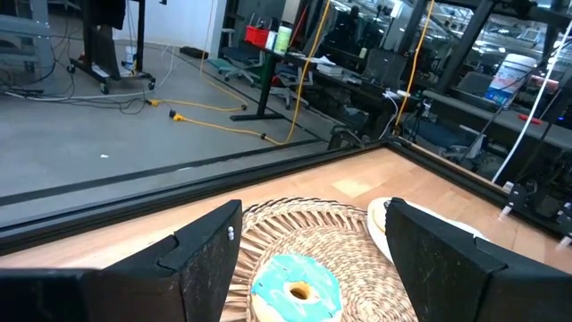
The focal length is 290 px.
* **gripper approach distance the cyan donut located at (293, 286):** 4.0 inches.
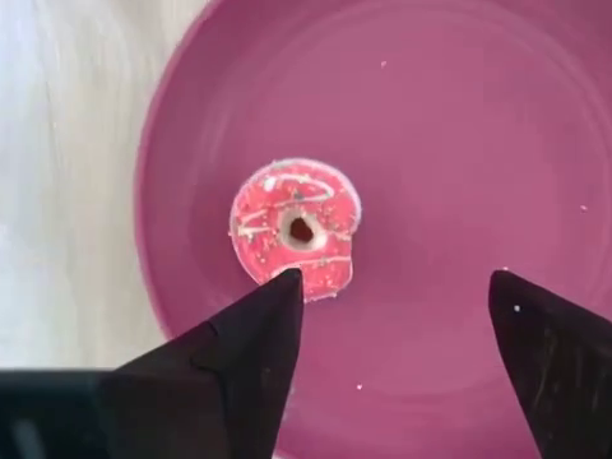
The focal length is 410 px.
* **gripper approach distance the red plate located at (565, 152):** 2.8 inches.
